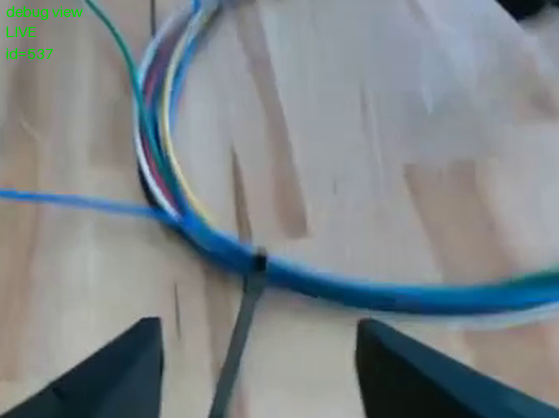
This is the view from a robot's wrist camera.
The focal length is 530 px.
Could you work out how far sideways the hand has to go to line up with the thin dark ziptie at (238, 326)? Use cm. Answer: left: 0.2
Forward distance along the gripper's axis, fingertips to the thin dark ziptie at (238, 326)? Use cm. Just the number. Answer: 6.6
